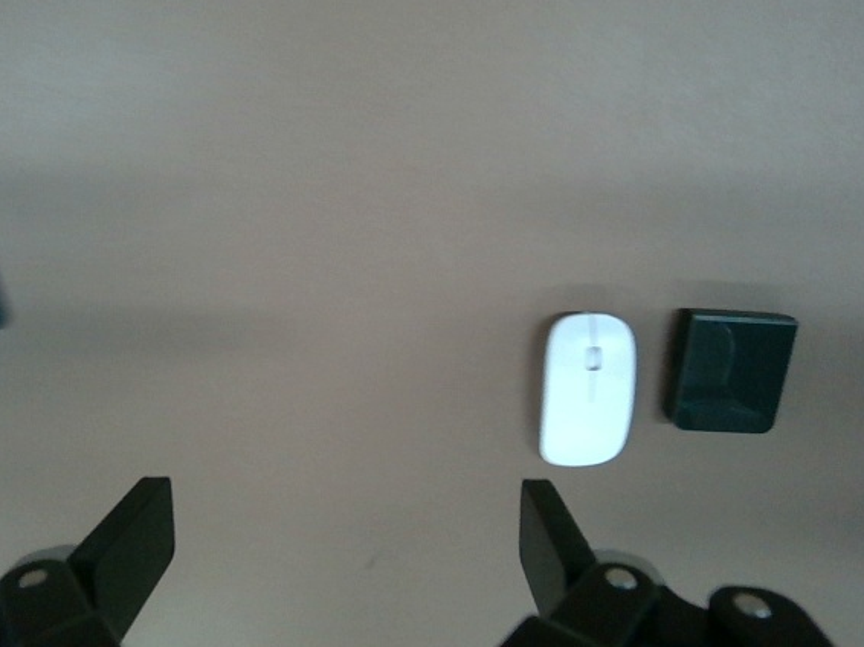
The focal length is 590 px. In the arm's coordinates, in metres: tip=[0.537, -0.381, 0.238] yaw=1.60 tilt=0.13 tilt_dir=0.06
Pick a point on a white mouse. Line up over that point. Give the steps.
White mouse: pixel (589, 357)
Spot straight below the gripper: (366, 303)
Offset right in the picture ≈ 0.143 m
Offset up in the picture ≈ -0.032 m
Picture right, in the arm's axes = (cos(yaw), sin(yaw)) = (cos(1.60), sin(1.60)) = (-0.029, 1.000)
Picture up, in the arm's axes = (-sin(yaw), cos(yaw)) = (-1.000, -0.029)
Move = offset right × picture right + offset up × picture up = 0.143 × (-0.029, 1.000) + (-0.032) × (-1.000, -0.029) = (0.028, 0.144) m
Target = tip + move = (0.537, -0.381) + (0.028, 0.144) = (0.565, -0.237) m
Distance to move = √(0.028² + 0.144²) = 0.147 m
Lined up before moving (within 0.02 m)? 0.147 ≥ 0.02, so no
